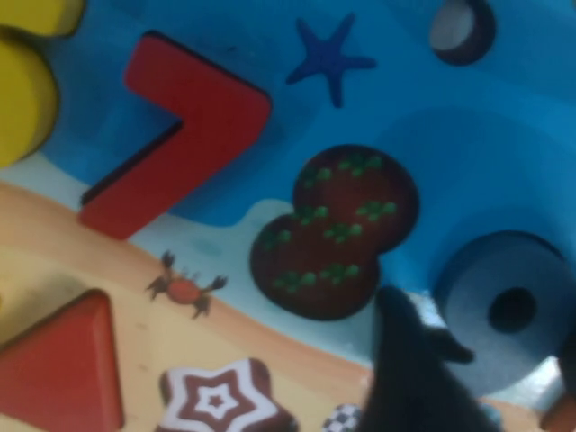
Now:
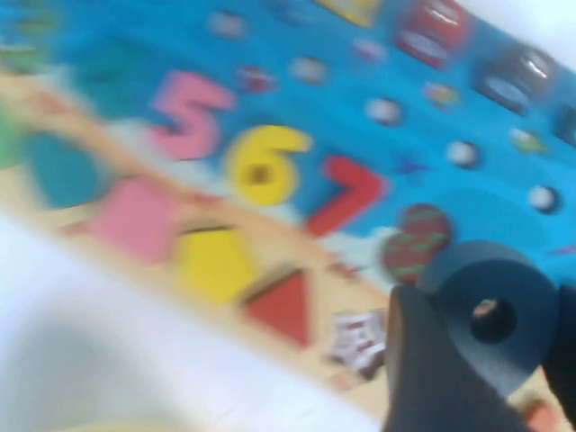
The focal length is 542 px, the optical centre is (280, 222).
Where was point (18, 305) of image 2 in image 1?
out of view
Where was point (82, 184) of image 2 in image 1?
out of view
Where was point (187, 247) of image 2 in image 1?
out of view
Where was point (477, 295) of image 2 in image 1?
moved
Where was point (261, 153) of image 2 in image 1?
out of view
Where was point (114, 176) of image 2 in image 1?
out of view
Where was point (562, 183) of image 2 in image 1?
out of view
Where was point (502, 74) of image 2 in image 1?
out of view
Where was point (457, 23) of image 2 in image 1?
out of view
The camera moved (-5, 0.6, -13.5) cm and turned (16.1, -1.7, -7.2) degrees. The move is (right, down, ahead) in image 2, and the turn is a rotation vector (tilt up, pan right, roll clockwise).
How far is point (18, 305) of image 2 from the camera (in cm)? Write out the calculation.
Same point in image 1: out of view, so can't triangulate
Depth ≈ 26.5 cm
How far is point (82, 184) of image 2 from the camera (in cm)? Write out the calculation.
Same point in image 1: out of view, so can't triangulate
Depth ≈ 25.3 cm
